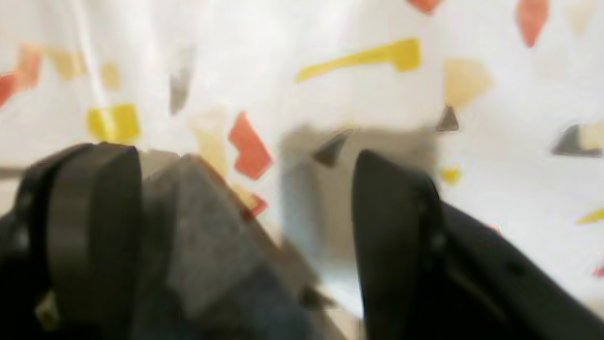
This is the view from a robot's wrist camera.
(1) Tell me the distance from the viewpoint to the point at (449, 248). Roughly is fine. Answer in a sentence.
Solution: From the lens, the point at (449, 248) is about 8 centimeters away.
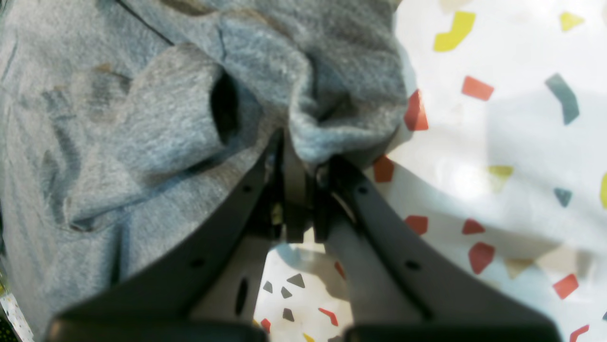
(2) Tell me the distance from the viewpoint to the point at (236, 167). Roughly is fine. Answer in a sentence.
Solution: From the lens, the point at (236, 167) is about 12 centimeters away.
